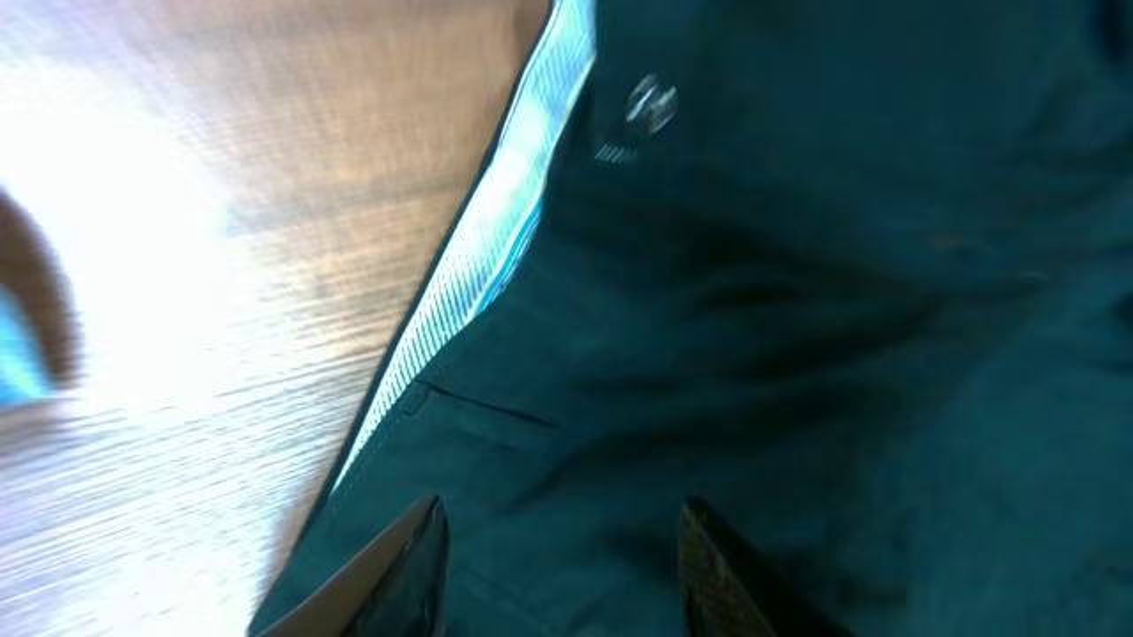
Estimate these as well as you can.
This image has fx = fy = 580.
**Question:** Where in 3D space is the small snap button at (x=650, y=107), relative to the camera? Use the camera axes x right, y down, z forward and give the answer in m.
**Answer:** [0.028, -0.072, 0.194]

